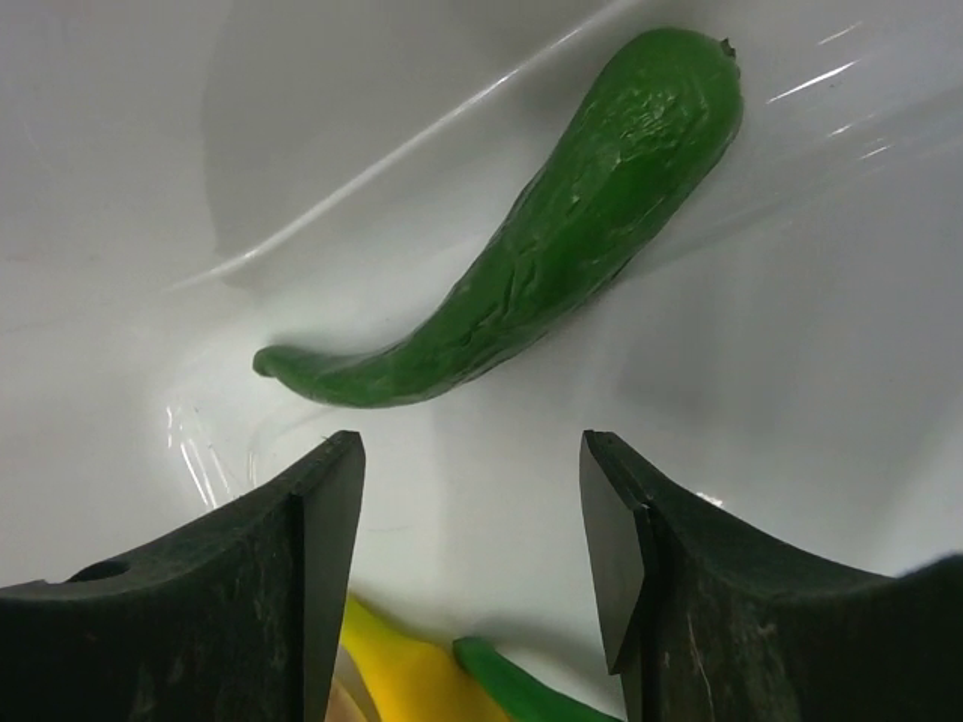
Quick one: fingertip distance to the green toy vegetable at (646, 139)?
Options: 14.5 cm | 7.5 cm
7.5 cm
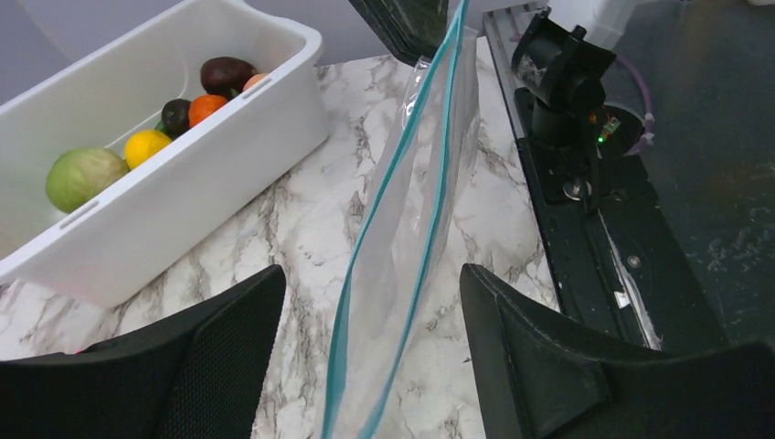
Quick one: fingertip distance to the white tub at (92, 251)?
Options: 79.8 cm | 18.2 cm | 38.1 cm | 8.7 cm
38.1 cm
